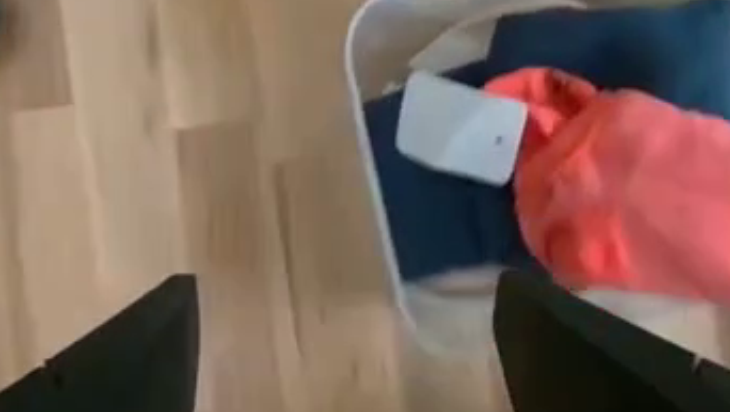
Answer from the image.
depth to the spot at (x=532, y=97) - 262 mm
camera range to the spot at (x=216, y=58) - 317 mm
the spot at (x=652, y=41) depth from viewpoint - 269 mm
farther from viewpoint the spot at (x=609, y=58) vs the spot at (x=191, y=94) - The spot at (x=191, y=94)
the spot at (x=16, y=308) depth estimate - 303 mm
